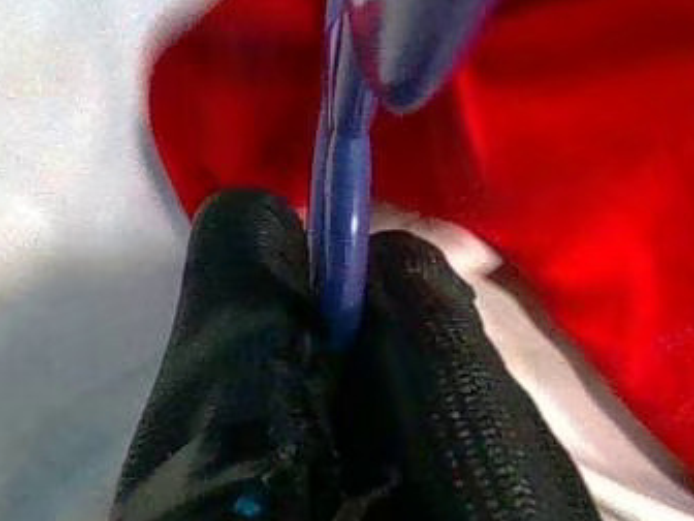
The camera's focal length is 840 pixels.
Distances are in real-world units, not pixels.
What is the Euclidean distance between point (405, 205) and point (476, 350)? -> about 12.1 cm
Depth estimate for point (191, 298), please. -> about 7.5 cm
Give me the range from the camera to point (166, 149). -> about 17.8 cm
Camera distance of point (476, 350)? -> about 7.1 cm
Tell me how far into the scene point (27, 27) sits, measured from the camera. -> about 17.1 cm
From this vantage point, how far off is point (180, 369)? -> about 6.7 cm
